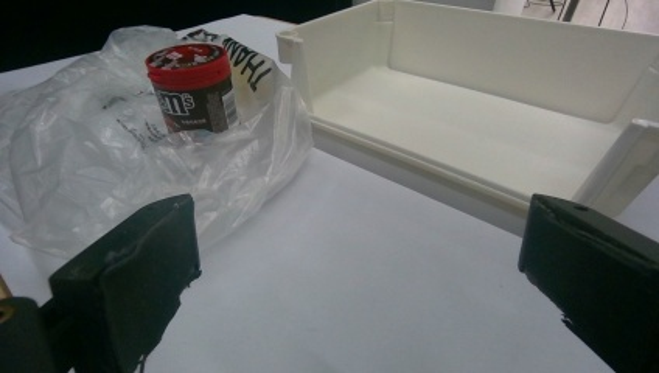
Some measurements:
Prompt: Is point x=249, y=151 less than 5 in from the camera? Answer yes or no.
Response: no

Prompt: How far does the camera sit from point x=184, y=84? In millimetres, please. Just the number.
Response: 258

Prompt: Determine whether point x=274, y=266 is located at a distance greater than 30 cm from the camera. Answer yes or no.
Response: no

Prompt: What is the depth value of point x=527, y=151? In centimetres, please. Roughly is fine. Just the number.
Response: 29

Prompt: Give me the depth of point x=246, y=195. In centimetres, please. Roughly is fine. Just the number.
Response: 21

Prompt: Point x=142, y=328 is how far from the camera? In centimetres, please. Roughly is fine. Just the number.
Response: 6

